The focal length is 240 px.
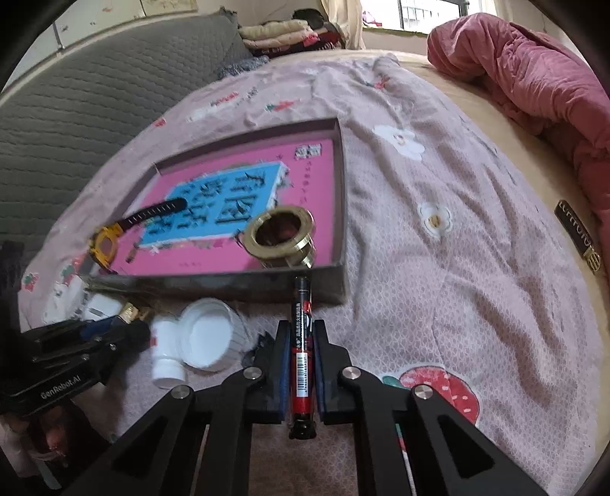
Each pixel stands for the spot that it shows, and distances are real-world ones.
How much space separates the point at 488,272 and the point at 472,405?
99 mm

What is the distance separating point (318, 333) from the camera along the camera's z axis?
105 mm

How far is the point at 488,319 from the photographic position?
11.5 centimetres

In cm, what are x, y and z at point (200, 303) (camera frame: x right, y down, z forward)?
(-7.4, 2.6, 15.6)

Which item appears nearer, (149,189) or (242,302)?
(242,302)

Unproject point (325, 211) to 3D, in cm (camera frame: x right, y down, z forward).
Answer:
(1.8, -4.4, 18.5)

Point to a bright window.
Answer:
(419,15)

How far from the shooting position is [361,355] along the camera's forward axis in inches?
4.78

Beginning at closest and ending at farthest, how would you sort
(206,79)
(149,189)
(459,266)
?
(459,266)
(149,189)
(206,79)

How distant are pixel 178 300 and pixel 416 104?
17.30 inches

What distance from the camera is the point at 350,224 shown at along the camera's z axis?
0.576 feet

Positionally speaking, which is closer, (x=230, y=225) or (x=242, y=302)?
(x=242, y=302)

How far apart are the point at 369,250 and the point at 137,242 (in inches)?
9.95

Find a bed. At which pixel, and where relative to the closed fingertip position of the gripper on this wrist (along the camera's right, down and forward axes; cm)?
[438,267], offset (10.0, -3.6, 2.5)

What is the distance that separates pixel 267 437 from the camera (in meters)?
0.107

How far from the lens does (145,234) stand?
233mm

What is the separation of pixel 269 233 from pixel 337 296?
5.9 cm

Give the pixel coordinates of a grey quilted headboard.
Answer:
(95, 99)

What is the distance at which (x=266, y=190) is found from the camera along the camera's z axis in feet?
0.729

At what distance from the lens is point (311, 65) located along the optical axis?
0.574 meters
